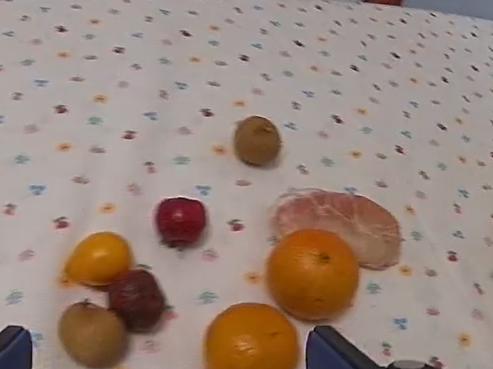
Operator: Tearing strips off a print of this image starting at its bottom, which of the small red fruit at (180,220) or the dark red wrinkled fruit at (136,298) is torn away first? Return JSON.
Robot: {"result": "the dark red wrinkled fruit"}
Operator: In the camera image, is it false that the small yellow-orange fruit at (98,257) isn't on the small red fruit at (180,220)'s left? Return JSON.
Robot: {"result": "yes"}
Operator: If the photo is flipped horizontally, on which side of the small red fruit at (180,220) would the small yellow-orange fruit at (98,257) appear: right or left? Return JSON.
Robot: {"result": "right"}
Operator: If you slide a sheet of paper up over the printed photo from its bottom edge, which of the small red fruit at (180,220) or the dark red wrinkled fruit at (136,298) gets hidden first? Return JSON.
Robot: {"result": "the dark red wrinkled fruit"}
Operator: If a crop mistakenly cut the dark red wrinkled fruit at (136,298) out of the photo, which half was removed, left or right? Return JSON.
Robot: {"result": "left"}
